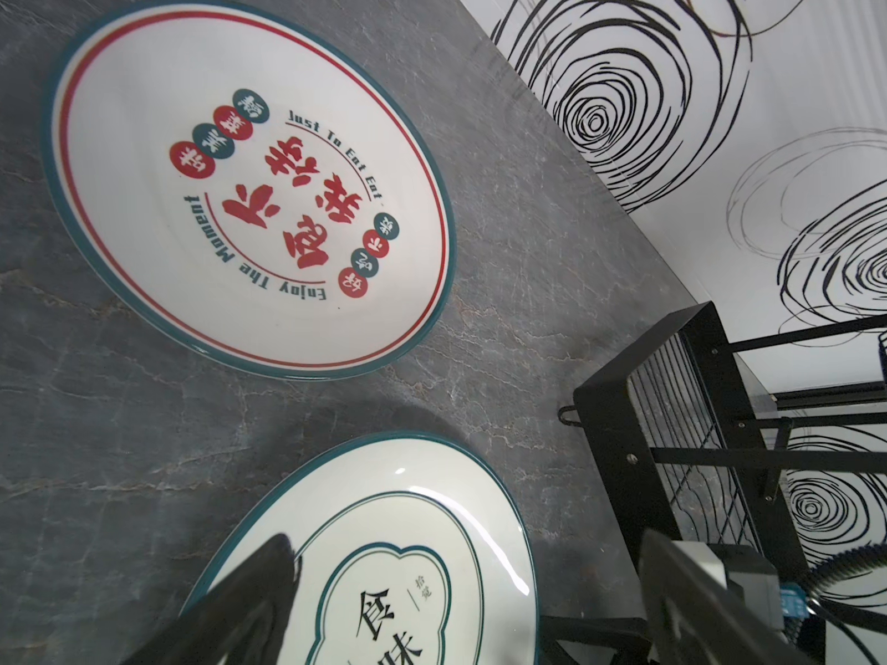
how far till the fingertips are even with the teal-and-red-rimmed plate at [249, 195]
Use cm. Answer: 15.2 centimeters
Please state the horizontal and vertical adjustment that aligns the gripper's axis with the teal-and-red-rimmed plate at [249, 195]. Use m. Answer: left 0.121 meters, up 0.060 meters
